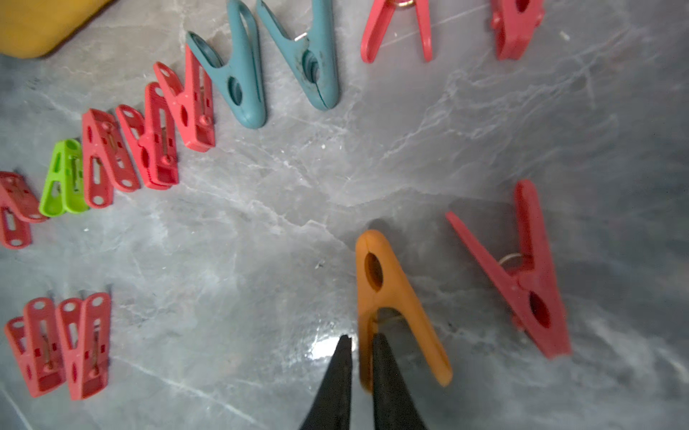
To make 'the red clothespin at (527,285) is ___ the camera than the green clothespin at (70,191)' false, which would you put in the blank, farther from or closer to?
farther from

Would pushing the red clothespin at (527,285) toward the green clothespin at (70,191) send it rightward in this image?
no

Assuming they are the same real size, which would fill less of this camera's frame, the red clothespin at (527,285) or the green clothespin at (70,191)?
the green clothespin

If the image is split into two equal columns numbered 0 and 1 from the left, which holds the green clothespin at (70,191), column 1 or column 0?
column 0

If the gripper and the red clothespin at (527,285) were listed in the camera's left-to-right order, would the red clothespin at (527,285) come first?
no

